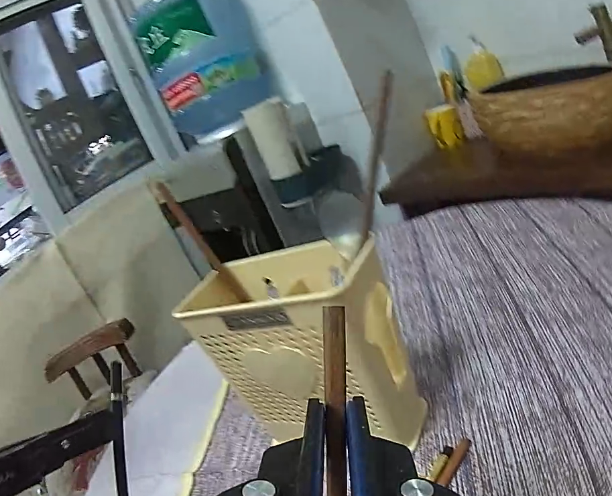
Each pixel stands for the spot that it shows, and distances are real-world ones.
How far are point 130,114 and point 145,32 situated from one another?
314 millimetres

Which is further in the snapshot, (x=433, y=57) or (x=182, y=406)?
(x=433, y=57)

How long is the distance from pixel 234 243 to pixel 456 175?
570 mm

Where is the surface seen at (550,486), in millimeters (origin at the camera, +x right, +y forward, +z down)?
(153, 192, 145)

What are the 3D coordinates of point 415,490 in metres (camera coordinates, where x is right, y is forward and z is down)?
(0.020, 0.066, 0.045)

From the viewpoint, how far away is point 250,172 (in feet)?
2.91

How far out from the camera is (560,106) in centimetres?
58.8

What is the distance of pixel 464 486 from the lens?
224 millimetres

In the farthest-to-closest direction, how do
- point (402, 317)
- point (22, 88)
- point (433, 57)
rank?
point (433, 57)
point (22, 88)
point (402, 317)

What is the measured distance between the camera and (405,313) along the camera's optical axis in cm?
44.0

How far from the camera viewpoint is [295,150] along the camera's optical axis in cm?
85.9

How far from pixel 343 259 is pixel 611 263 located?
0.998 ft

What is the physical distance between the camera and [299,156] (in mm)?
862

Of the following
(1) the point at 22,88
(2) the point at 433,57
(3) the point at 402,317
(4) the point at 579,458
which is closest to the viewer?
(4) the point at 579,458

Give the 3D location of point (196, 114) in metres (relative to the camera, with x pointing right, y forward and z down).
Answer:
(-0.262, 0.928, -0.324)

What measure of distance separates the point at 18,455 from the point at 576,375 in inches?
14.26

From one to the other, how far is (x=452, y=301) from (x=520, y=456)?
0.21m

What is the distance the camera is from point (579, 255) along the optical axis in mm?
389

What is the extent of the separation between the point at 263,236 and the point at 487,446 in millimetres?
743

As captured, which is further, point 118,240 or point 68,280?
point 118,240

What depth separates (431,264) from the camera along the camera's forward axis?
1.674 ft

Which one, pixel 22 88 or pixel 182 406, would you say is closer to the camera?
pixel 182 406

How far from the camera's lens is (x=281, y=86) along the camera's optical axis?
1020mm
